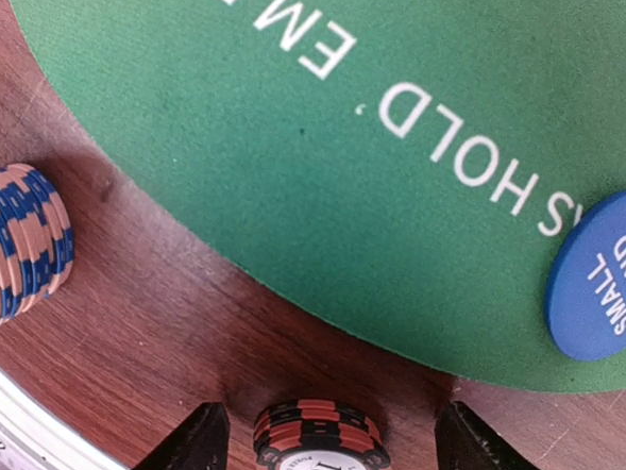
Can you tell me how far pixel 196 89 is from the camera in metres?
0.07

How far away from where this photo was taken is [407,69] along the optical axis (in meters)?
0.06

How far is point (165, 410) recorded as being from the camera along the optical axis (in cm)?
10.4

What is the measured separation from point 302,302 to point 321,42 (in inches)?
2.19

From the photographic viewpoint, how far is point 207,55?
0.213 ft

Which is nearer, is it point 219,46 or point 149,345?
point 219,46

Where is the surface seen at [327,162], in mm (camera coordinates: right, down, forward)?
(3, -14, 70)

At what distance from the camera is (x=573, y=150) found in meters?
0.06

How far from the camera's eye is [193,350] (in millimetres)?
93

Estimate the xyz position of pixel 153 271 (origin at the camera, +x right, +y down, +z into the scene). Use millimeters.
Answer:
(-41, 9, 86)

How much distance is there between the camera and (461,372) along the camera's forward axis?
8.5cm

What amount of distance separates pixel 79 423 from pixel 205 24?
0.508 ft

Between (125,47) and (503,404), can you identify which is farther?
(503,404)

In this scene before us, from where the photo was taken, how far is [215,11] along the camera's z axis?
0.06 metres

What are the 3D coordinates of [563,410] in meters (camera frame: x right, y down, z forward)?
(0.085, 0.060, 0.092)

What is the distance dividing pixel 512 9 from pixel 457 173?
3.8cm

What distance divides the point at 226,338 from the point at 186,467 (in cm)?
3.5

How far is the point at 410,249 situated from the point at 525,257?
0.03m

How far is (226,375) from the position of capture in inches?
3.74

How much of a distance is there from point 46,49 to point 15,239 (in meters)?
0.05
